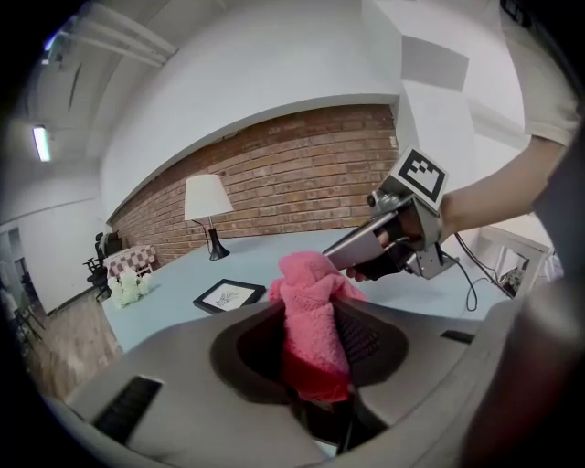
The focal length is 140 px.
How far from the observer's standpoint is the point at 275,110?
1.760 feet

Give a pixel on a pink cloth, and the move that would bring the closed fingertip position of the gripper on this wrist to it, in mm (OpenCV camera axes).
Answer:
[315,321], offset (3, 7, -27)

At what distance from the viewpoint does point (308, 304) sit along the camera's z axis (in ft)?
0.28

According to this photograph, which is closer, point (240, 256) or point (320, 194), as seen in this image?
point (240, 256)

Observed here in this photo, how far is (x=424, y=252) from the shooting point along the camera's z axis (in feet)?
0.41

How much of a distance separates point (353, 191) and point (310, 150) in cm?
31.4

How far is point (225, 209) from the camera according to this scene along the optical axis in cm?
51.1

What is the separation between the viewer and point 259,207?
2.617ft

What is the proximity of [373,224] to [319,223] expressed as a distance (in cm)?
62.1

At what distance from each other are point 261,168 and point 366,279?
766 millimetres

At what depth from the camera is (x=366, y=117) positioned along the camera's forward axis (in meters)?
0.56

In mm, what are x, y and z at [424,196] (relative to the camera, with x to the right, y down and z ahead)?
(125, -36, 108)

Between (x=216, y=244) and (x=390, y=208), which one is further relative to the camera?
(x=216, y=244)

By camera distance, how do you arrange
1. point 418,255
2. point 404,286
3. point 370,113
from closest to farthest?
point 418,255
point 404,286
point 370,113

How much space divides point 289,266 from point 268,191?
0.73 m

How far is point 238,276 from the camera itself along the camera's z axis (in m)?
0.39

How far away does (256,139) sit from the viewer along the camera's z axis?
692 mm

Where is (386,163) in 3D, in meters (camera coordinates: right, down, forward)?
(0.449, -0.357, 0.607)
